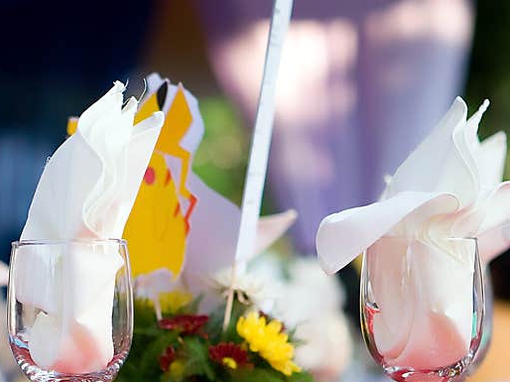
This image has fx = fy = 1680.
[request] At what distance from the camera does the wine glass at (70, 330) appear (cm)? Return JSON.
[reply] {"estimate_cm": 109.6}
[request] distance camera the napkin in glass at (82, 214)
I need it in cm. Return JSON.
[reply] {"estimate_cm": 110.7}
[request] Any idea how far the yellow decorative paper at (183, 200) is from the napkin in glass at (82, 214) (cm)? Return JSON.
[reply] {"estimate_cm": 27.1}
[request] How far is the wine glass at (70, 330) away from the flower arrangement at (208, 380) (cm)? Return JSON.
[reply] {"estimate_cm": 21.4}
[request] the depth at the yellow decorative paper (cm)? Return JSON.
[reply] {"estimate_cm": 136.5}
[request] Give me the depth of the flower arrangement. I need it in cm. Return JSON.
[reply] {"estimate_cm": 127.9}
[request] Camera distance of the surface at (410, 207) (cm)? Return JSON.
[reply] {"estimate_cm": 110.8}
